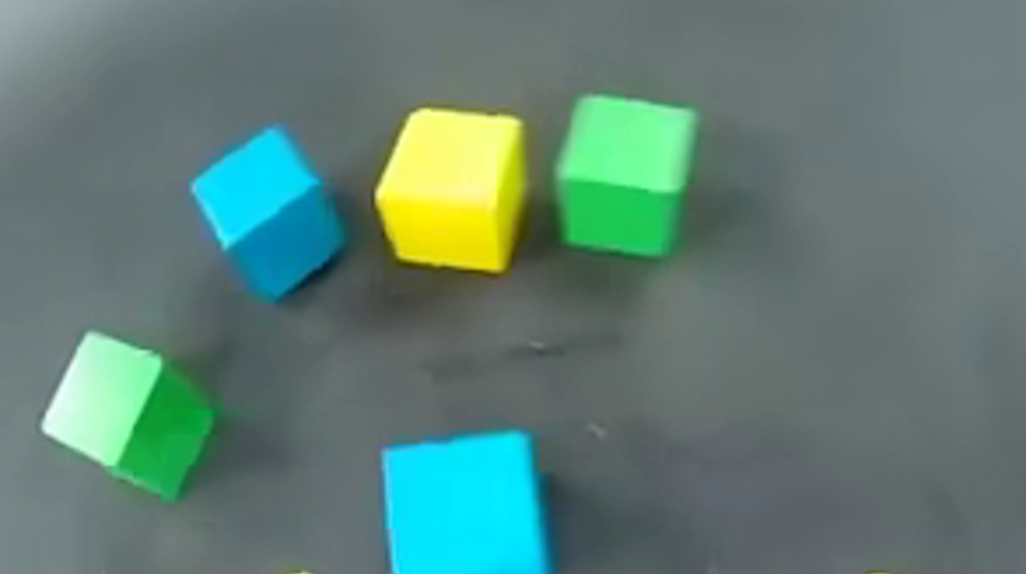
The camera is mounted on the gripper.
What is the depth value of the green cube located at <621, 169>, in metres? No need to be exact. 0.18 metres
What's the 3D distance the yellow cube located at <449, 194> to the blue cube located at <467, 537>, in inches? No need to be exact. 3 inches
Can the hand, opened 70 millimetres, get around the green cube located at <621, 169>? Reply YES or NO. YES
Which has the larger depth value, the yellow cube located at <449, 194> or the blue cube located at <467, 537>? the yellow cube
